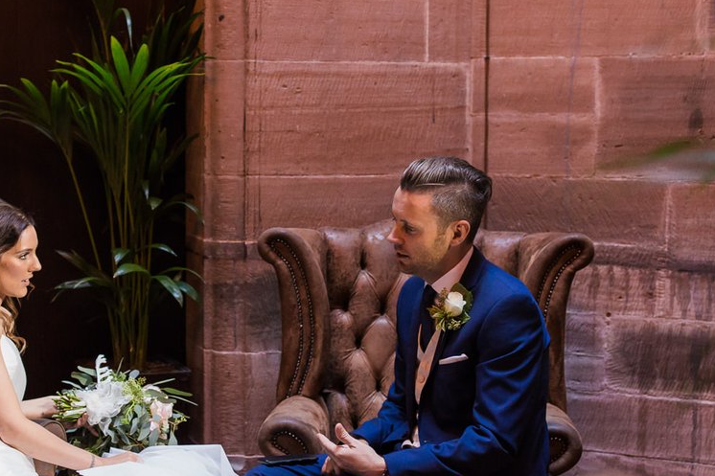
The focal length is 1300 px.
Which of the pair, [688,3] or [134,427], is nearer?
[134,427]

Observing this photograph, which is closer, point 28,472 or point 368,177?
point 28,472

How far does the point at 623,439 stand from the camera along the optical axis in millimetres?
5053

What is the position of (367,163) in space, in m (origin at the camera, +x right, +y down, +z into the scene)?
(0.04, -0.29, 5.07)

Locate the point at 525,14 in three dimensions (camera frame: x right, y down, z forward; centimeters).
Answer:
(65, -87, 511)

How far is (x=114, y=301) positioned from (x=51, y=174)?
58 centimetres

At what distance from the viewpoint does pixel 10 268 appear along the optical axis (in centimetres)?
346

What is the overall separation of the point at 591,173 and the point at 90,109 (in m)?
1.91

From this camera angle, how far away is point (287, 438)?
392 centimetres

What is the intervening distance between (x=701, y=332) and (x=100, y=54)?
98.7 inches

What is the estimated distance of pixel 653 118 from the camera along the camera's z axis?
4971 millimetres

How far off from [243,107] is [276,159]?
23cm

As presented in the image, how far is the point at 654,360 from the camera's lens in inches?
196

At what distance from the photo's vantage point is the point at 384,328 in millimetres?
4430

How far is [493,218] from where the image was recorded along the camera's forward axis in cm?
518

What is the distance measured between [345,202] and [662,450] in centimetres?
153

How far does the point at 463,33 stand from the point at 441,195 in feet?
5.32

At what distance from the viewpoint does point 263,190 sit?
4.96 m

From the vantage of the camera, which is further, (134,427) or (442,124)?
(442,124)

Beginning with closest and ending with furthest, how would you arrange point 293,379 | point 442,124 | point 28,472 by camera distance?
point 28,472
point 293,379
point 442,124

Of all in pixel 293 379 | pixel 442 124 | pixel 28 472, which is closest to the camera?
pixel 28 472

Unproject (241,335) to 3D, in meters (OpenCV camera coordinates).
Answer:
(-0.45, 0.38, 4.97)

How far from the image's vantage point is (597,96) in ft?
16.5
